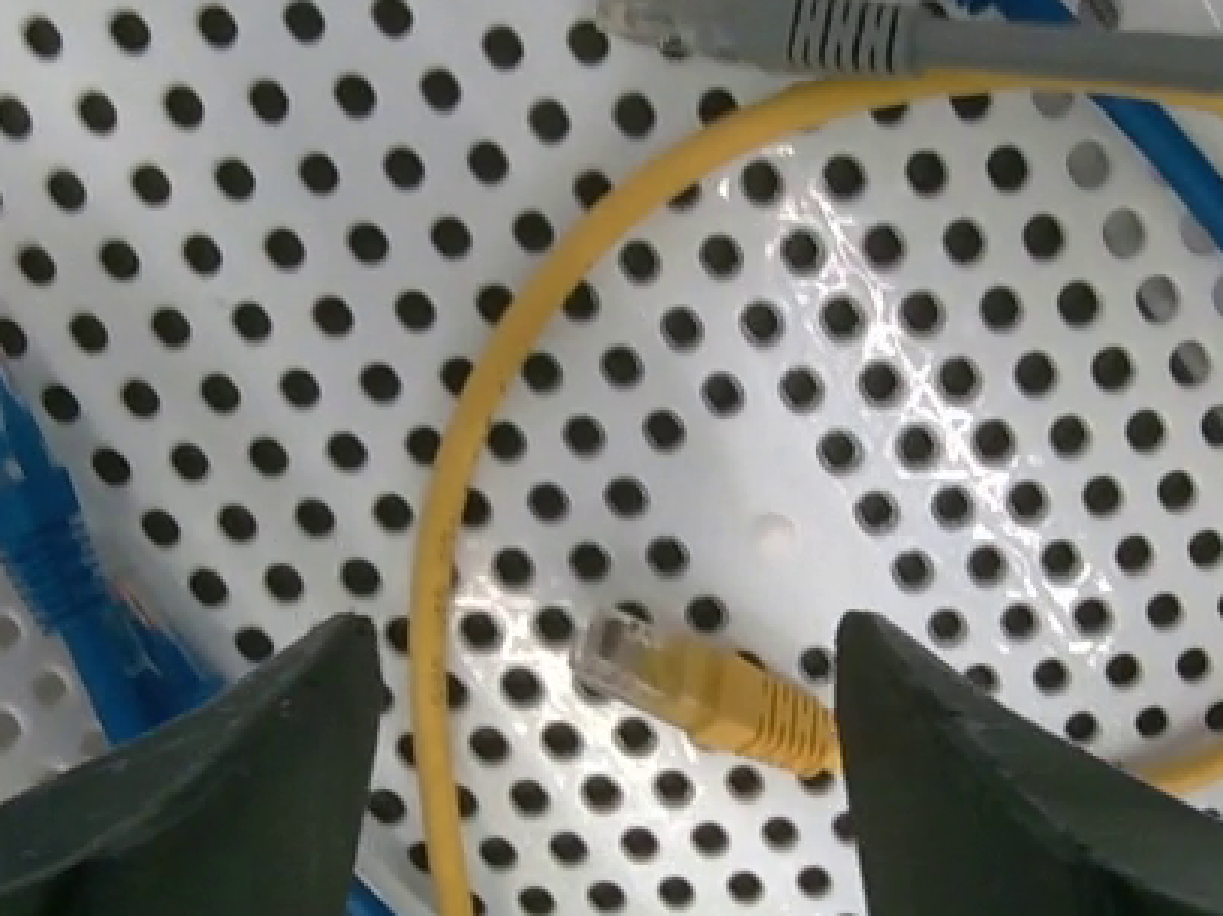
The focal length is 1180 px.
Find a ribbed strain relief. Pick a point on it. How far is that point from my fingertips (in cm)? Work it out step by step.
Where the fingertips would meet: pixel (605, 637), depth ≈ 14.9 cm
Ribbed strain relief: pixel (838, 37), depth ≈ 14.2 cm
Ahead = object depth − fingertip depth = 14.2 − 14.9 = -0.7 cm
Right of the fingertips ≈ 2.8 cm
Down from the fingertips ≈ -7.3 cm
Straight-line distance = √(ahead² + right² + down²) = √((-0.7)² + 2.8² + (-7.3)²) = 7.8 cm
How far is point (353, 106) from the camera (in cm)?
16.9
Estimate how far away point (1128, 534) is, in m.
0.192
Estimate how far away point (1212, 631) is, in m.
0.198
